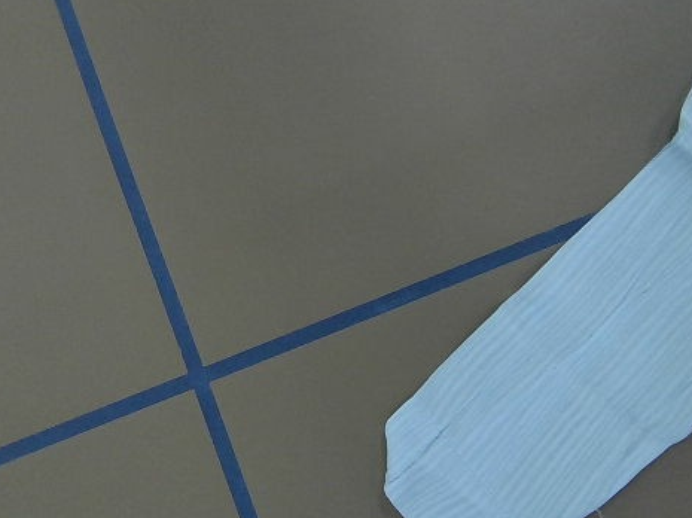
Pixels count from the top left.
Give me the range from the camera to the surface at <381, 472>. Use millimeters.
408 mm

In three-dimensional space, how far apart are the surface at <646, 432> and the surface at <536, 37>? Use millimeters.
255 mm

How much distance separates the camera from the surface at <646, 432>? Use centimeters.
40.9 cm

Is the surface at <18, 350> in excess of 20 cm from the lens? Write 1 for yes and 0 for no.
1

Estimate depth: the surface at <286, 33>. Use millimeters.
456 mm

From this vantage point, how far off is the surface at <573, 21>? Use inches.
18.1 in

